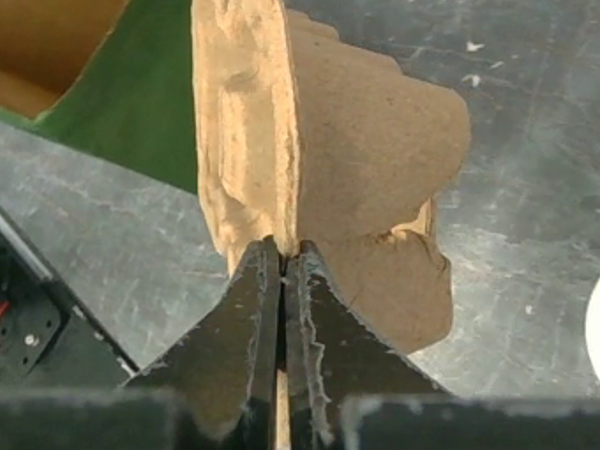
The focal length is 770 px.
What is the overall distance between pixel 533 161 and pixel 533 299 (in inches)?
3.50

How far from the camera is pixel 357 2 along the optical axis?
1.908 ft

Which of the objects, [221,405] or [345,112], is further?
[345,112]

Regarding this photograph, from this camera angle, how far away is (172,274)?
0.625m

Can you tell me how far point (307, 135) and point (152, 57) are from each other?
0.822ft

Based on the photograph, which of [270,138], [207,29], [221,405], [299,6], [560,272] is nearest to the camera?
[221,405]

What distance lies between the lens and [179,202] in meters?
0.633

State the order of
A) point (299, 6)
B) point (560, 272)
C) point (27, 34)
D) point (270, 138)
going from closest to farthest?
point (270, 138), point (27, 34), point (560, 272), point (299, 6)

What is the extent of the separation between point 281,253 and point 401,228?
0.161 ft

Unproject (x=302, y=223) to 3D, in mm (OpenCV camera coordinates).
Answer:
(1, -1, 144)

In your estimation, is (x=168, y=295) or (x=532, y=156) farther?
(x=168, y=295)

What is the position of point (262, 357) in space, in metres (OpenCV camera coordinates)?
(-0.004, 0.015, 0.090)

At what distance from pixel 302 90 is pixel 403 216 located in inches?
1.52

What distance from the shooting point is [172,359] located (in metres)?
0.089

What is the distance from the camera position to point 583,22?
1.624 ft

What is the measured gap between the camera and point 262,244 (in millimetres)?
140

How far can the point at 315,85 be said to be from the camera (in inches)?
5.77

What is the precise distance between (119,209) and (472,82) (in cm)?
32.2

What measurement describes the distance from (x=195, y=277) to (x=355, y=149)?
1.559ft

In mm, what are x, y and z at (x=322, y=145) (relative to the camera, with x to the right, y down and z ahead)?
(4, -15, 145)

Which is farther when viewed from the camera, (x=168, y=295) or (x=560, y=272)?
(x=168, y=295)

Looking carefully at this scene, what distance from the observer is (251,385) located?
8.1cm

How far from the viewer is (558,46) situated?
0.500 metres
